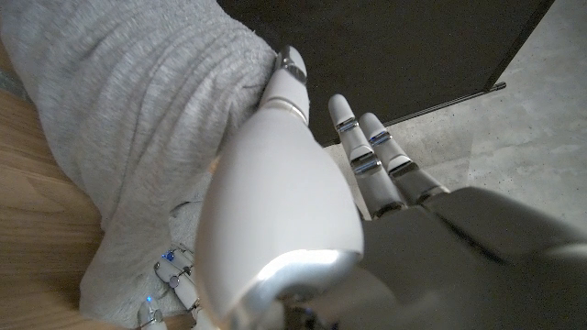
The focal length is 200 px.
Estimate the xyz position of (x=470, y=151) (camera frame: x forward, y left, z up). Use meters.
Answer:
(0.778, -0.677, 0.081)

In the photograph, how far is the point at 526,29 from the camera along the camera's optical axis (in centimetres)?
52.4

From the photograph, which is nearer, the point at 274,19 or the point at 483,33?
the point at 274,19

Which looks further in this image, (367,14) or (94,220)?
(367,14)

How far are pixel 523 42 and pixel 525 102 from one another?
1.074ft

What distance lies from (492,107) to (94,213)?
3.875ft

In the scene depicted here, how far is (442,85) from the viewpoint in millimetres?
660

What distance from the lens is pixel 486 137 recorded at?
2.538 ft

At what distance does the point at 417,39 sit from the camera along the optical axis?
1.642ft

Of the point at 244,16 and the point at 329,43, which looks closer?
the point at 244,16

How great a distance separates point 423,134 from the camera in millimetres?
857

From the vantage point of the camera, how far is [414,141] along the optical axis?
86.3cm

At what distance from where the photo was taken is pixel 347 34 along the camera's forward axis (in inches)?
18.26

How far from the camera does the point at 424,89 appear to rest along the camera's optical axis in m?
0.66

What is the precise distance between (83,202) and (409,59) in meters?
0.70

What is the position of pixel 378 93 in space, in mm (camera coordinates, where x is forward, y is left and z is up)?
(648, -268, 239)

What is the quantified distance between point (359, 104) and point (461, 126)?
18.79 inches

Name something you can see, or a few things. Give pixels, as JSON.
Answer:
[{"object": "grey cloth", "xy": [138, 109]}]
